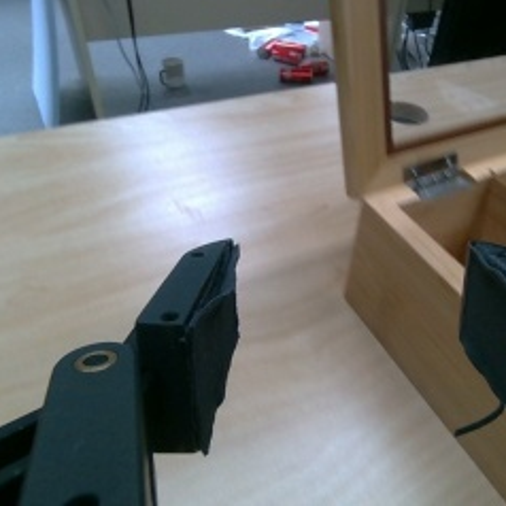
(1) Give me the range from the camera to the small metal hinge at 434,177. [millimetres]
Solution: About 243 millimetres.
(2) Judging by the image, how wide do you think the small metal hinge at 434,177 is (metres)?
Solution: About 0.019 metres.
